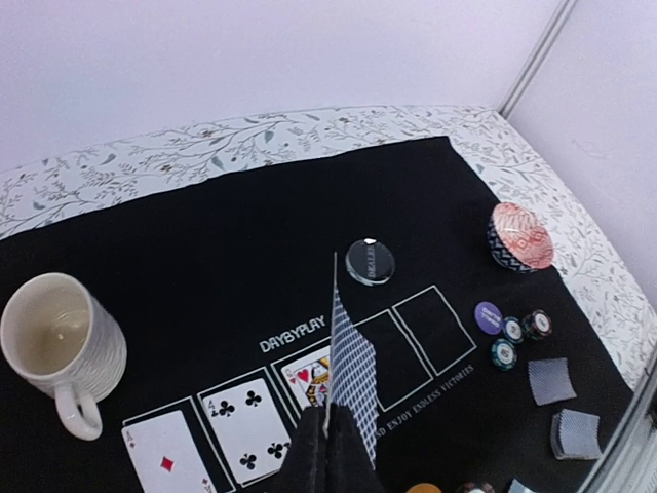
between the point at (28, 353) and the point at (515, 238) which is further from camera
point at (515, 238)
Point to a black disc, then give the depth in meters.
(369, 259), 0.417 metres
